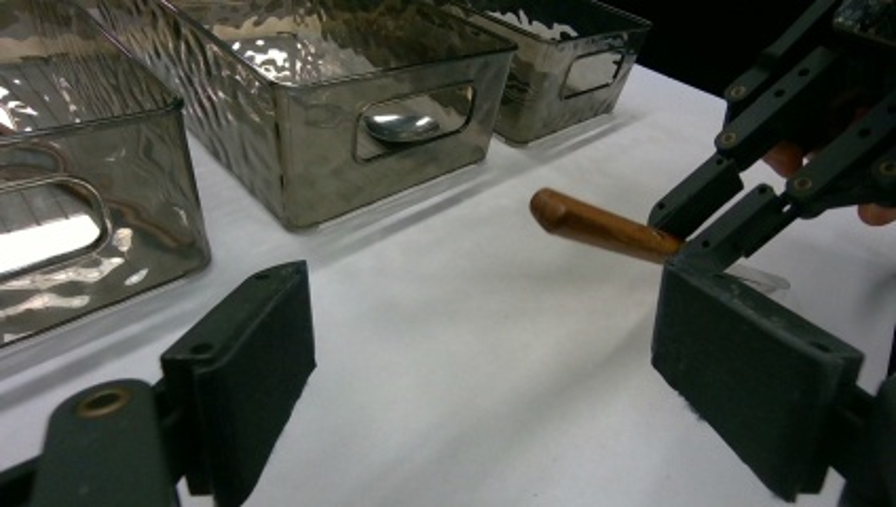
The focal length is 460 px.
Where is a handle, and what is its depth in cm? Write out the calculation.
Position in the image: (603, 224)
Endpoints: (596, 246), (610, 212)
Span in pixels = √((610 - 596)² + (246 - 212)²) = 37 px
Physical span ≈ 1.1 cm
Depth = focal length × physical span / span in pixels = 460 × 1.1 / 37 = 13.7 cm
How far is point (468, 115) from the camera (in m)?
0.270
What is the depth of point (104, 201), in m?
0.154
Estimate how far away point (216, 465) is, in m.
0.067
